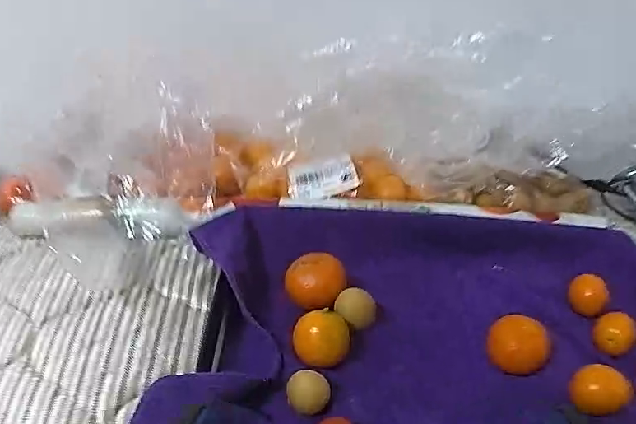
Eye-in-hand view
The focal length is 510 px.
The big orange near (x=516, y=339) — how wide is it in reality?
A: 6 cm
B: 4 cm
B
